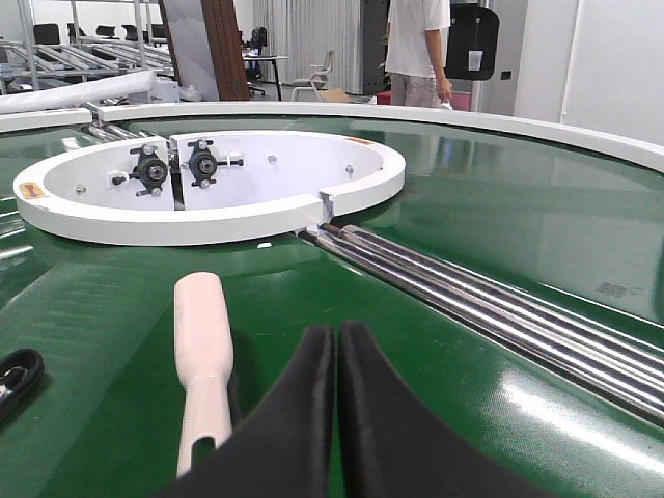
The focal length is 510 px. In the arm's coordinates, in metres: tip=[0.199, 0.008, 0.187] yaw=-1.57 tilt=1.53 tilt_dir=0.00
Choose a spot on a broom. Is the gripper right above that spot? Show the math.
Broom: at (202, 352)
Where the gripper would land: below the picture
Gap right in the picture ~ -0.082 m
Gap up in the picture ~ 0.174 m
Picture right, in the arm's axes = (cos(yaw), sin(yaw)) = (cos(-1.57), sin(-1.57)) = (0.001, -1.000)
Picture up, in the arm's axes = (-sin(yaw), cos(yaw)) = (1.000, 0.001)
Move = gap right * picture right + gap up * picture up = -0.082 * (0.001, -1.000) + 0.174 * (1.000, 0.001) = (0.174, 0.082) m
Goal = tip + move = (0.199, 0.008) + (0.174, 0.082) = (0.373, 0.090) m
Length of the move = sqrt(0.174**2 + 0.082**2) = 0.192 m
Lined up (within 0.02 m)? 0.192 >= 0.02, so no
